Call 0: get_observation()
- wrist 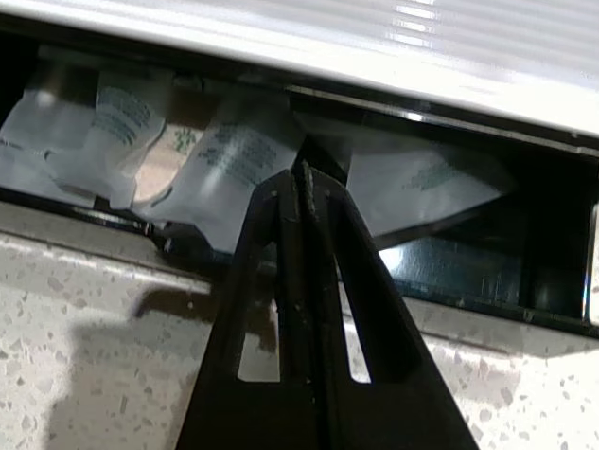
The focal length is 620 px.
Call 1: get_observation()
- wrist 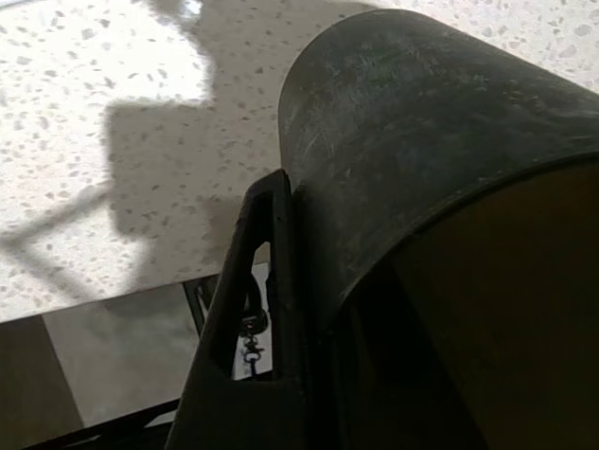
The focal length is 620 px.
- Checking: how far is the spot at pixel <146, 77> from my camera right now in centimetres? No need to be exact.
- Depth: 25 cm.
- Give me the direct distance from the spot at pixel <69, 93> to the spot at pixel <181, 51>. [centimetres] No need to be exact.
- Just about 5 cm.
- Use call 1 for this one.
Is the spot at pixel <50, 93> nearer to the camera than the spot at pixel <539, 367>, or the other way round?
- The spot at pixel <539, 367>, I think.
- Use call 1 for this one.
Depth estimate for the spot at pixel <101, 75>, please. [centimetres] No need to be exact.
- About 25 cm.
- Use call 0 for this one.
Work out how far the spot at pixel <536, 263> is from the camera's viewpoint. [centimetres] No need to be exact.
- 21 cm.
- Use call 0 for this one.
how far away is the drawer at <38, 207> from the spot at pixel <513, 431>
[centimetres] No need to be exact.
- 17 cm
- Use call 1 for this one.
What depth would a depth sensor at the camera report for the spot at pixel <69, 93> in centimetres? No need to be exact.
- Depth: 25 cm.
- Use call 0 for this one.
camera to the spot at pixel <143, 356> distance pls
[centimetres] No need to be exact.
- 21 cm, roughly.
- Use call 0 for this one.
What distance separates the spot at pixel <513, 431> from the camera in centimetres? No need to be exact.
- Roughly 21 cm.
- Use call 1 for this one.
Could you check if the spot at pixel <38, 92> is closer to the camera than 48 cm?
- yes
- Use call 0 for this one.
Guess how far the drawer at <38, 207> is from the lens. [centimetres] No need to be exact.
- Looks like 17 cm.
